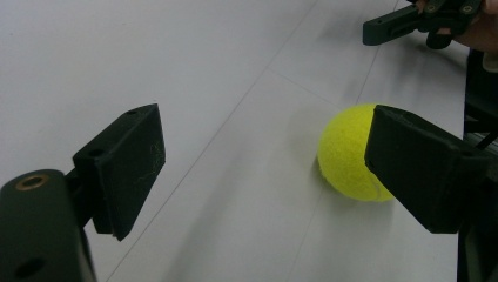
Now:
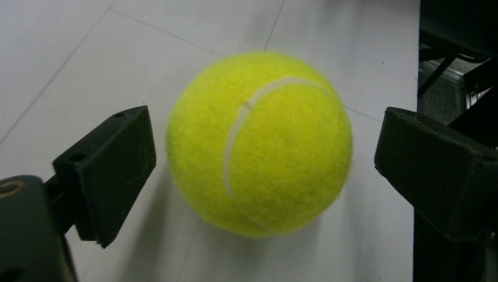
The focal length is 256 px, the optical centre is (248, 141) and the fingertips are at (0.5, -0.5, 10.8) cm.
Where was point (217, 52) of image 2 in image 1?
[327, 100]
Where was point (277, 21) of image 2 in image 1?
[364, 86]
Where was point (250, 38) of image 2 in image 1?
[347, 94]
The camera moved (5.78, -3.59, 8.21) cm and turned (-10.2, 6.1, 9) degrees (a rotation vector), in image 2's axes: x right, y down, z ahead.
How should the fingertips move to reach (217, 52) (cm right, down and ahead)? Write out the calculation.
Same point in image 1: (327, 100)
Lens distortion: small
Without the rotation = (327, 100) rotated by (10.2, -6.1, -9) degrees = (290, 43)
Disparity in x = 290 - 217 = 73 px
Pixels from centre = 290 - 248 = 42 px
Depth = (focal length * move right - pixels from centre * move ahead) / disparity = (256 * 5.78 - 42 * 8.21) / 73 = (1479.68 - 344.82) / 73 = 1134.86 / 73 = 15.5 cm
Right of the camera = (x - centre x) * depth / focal length = (217 - 248) * 15.5 / 256 = -1.9 cm
Down from the camera = (y - centre y) * depth / focal length = (52 - 141) * 15.5 / 256 = -5.4 cm
From the fingertips = (right, down, depth) - fingertips = (-1.9, -5.4, 15.5) - (0.5, -0.5, 10.8) = (-2.4, -4.9, 4.7) cm
Would closing now pinch that exact spot? no
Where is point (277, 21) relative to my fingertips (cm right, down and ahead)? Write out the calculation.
Same point in image 1: (364, 86)
Lens distortion: small
Without the rotation = (364, 86) rotated by (10.2, -6.1, -9) degrees = (325, 23)
Disparity in x = 325 - 277 = 48 px
Pixels from centre = 325 - 248 = 77 px
Depth = (focal length * move right - pixels from centre * move ahead) / disparity = (256 * 5.78 - 77 * 8.21) / 48 = (1479.68 - 632.17) / 48 = 847.51 / 48 = 17.7 cm
Right of the camera = (x - centre x) * depth / focal length = (277 - 248) * 17.7 / 256 = 2.0 cm
Down from the camera = (y - centre y) * depth / focal length = (21 - 141) * 17.7 / 256 = -8.3 cm
From the fingertips = (right, down, depth) - fingertips = (2.0, -8.3, 17.7) - (0.5, -0.5, 10.8) = (1.5, -7.8, 6.9) cm
Would closing now pinch that exact spot? no
